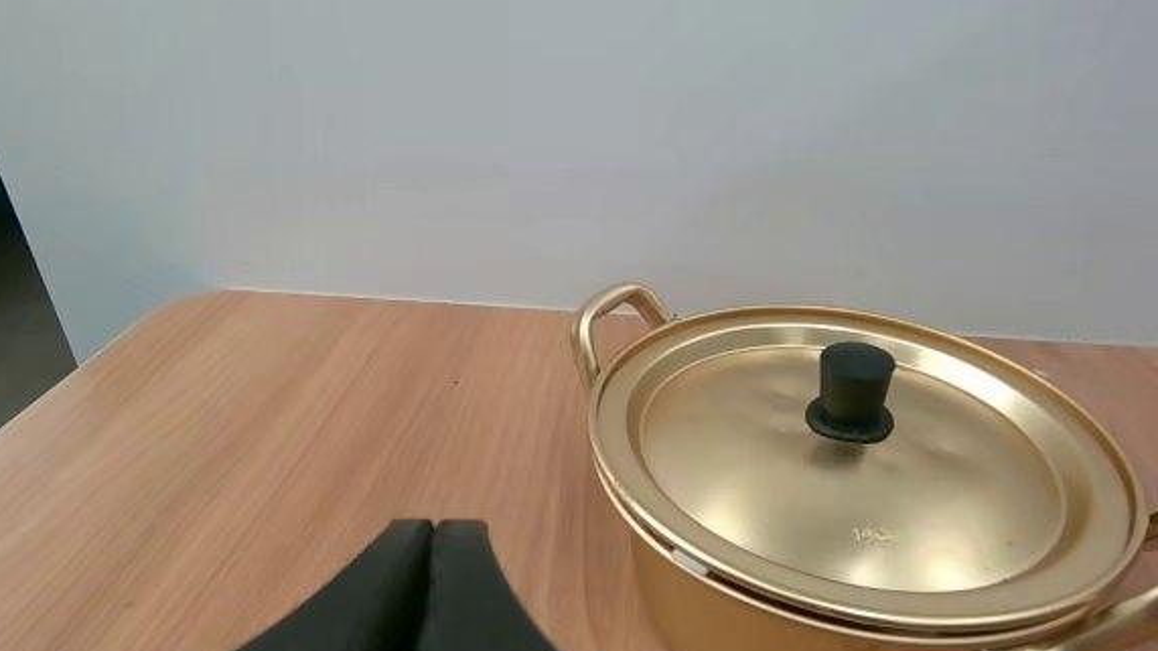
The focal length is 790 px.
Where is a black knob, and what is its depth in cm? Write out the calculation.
Pixel: (848, 412)
Edges: (849, 440), (853, 343)
Size in pixels = sqrt((853 - 849)**2 + (440 - 343)**2) = 97 px
Actual size ~ 3.1 cm
Depth = focal length * actual size / size in pixels = 790 * 3.1 / 97 = 25.2 cm
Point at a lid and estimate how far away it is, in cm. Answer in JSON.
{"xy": [899, 479], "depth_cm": 23.6}
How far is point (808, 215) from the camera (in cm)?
44.3
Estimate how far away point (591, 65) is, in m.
0.423
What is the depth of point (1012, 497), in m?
0.234
